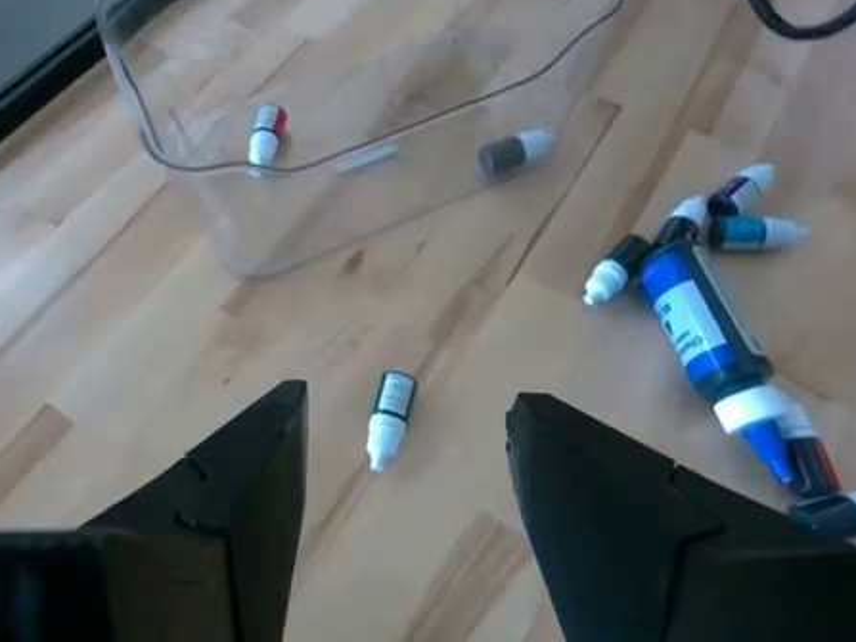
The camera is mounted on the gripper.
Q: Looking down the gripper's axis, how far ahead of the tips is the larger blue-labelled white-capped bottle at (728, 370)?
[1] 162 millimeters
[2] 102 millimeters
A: [1]
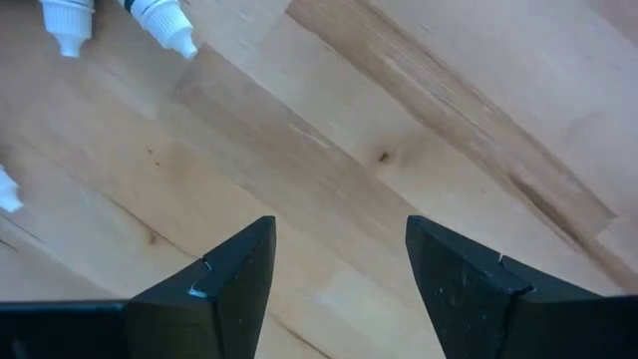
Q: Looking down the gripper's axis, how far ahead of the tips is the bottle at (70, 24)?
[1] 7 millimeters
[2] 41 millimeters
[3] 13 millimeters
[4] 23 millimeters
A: [2]
